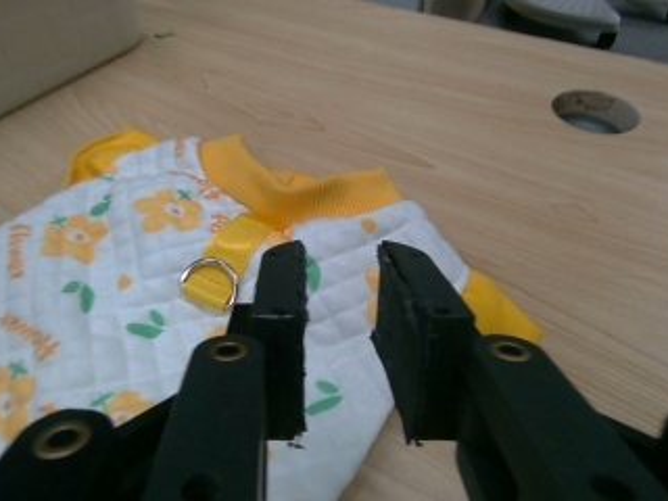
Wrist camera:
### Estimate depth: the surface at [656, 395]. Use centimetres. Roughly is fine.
Depth: 17 centimetres.

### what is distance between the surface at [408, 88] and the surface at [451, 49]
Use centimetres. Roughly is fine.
I get 7 centimetres.

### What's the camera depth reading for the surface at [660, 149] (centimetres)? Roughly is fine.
Roughly 27 centimetres from the viewpoint.

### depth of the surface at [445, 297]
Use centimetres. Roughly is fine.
Roughly 8 centimetres.

